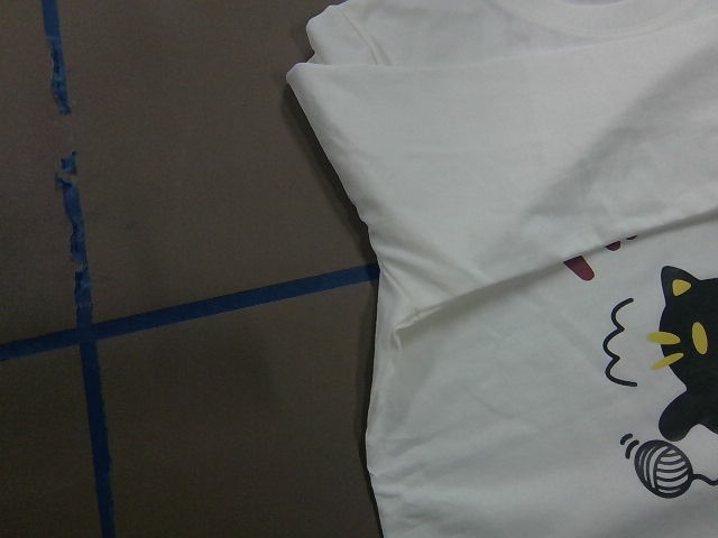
point (x=282, y=197) camera range - 12.9 in
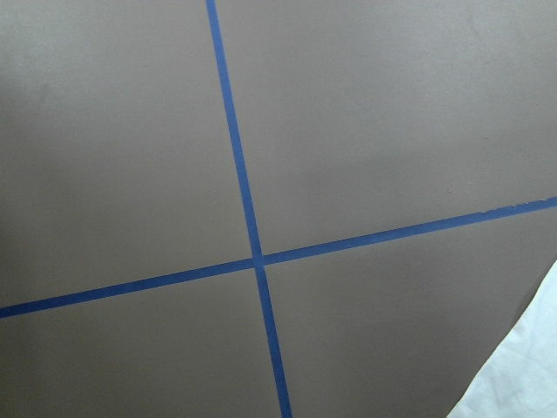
point (x=192, y=186) camera range - 16.3 in
